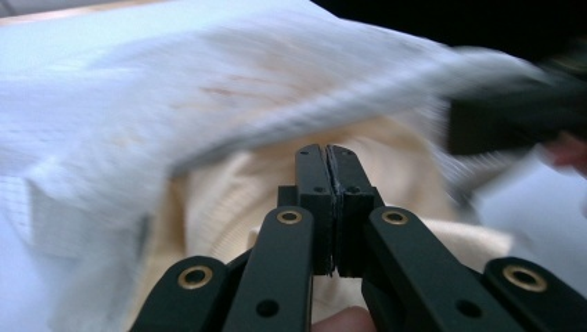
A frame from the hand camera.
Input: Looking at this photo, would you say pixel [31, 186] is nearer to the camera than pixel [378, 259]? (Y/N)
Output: N
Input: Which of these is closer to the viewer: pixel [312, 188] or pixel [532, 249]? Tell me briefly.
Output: Of pixel [312, 188] and pixel [532, 249], the lower depth value goes to pixel [312, 188].
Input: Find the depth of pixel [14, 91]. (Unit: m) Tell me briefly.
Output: Along the camera's viewing axis, pixel [14, 91] is 0.220 metres out.
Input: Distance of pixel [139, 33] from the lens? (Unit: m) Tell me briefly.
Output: In camera coordinates, pixel [139, 33] has a depth of 0.303 metres.
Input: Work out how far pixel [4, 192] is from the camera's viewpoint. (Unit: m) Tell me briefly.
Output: The distance between the lens and pixel [4, 192] is 0.171 metres.
